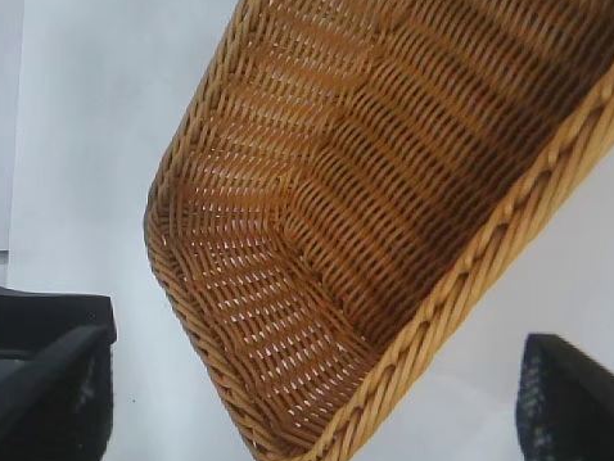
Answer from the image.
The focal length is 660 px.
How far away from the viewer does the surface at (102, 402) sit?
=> Roughly 11.7 centimeters.
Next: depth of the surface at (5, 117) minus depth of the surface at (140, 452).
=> Roughly 22.3 centimeters.
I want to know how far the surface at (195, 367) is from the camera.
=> Roughly 47.0 centimeters.
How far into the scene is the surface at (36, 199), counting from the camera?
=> Roughly 65.7 centimeters.
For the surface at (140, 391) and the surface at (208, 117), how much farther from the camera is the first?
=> Roughly 18.5 centimeters.
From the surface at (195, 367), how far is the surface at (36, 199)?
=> Roughly 29.5 centimeters.
